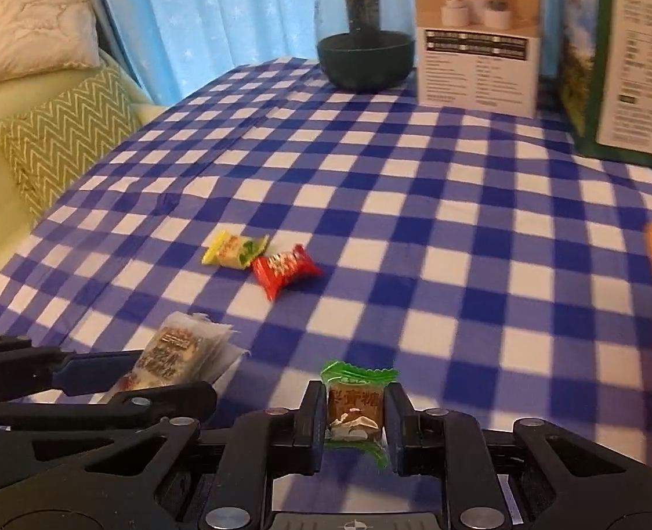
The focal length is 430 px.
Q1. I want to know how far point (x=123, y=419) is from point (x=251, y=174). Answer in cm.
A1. approximately 29.5 cm

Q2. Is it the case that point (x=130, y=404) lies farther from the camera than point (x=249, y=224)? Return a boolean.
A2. false

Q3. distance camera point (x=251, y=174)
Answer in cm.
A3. approximately 39.2 cm

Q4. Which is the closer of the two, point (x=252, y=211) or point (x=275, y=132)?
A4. point (x=252, y=211)

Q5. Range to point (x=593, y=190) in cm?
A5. approximately 30.9 cm

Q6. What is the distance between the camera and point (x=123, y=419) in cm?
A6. approximately 12.9 cm

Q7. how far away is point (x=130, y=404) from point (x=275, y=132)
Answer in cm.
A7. approximately 37.7 cm

